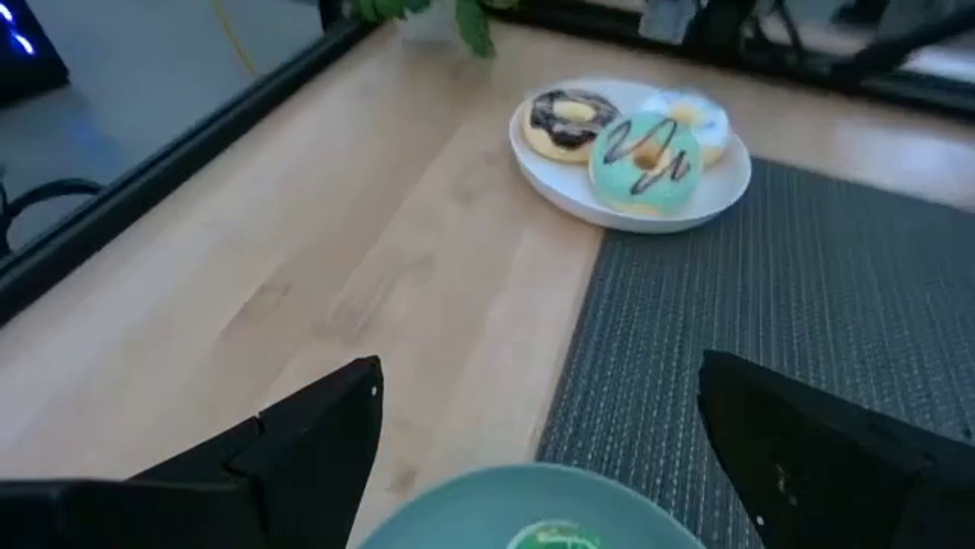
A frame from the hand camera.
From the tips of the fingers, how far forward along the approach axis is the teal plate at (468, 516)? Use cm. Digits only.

8.4

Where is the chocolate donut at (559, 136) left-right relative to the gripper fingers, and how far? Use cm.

right by 4.3

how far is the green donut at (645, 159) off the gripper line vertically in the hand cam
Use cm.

up by 1.5

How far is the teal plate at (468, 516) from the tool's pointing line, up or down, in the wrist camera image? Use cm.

down by 13.0

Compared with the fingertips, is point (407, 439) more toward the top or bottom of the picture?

bottom

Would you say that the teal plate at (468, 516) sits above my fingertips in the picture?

no

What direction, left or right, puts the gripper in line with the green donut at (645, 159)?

right

